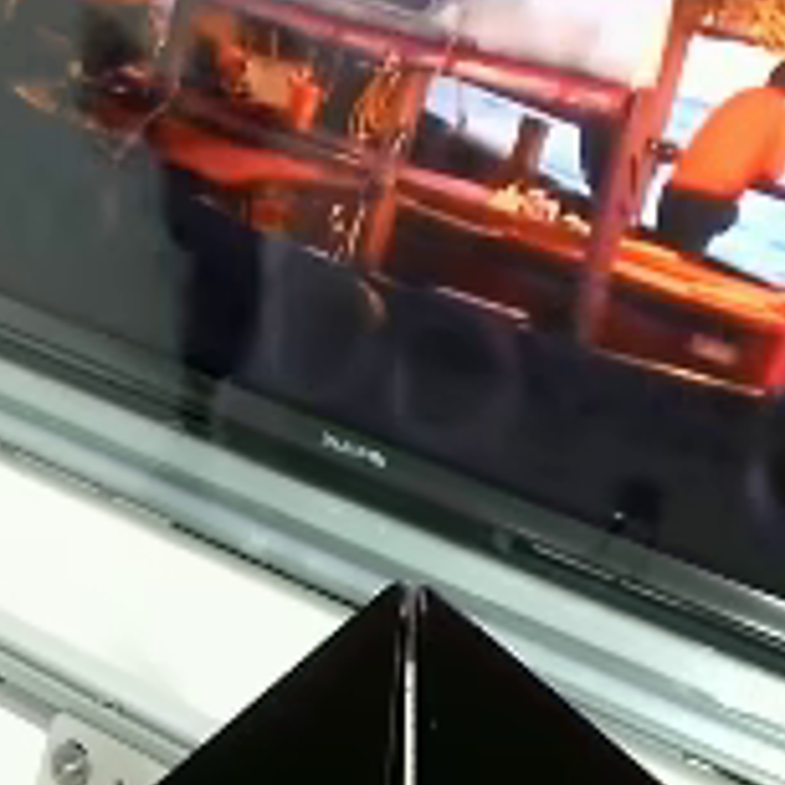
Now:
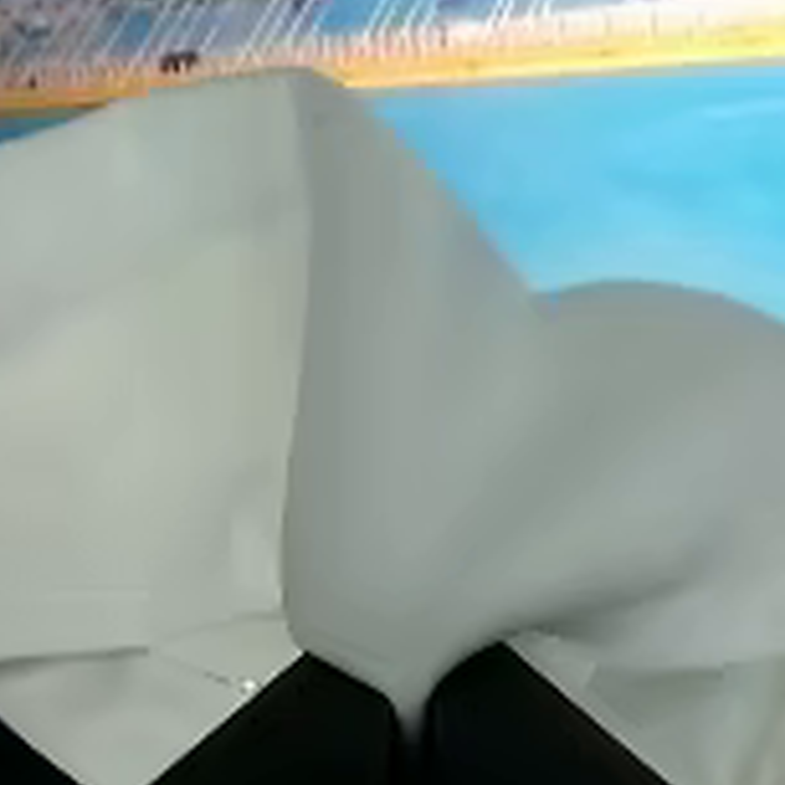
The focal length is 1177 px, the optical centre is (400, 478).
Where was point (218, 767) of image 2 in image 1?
on the gripper
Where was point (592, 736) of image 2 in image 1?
on the gripper
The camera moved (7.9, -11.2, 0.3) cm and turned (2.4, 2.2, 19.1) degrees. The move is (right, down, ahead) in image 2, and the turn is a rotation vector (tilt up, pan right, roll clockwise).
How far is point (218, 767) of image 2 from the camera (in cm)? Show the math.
Match in image 1: it moves with the camera, so can't triangulate
Estimated depth ≈ 15.5 cm
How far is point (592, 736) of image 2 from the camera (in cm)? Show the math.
Match in image 1: it moves with the camera, so can't triangulate
Estimated depth ≈ 16.5 cm
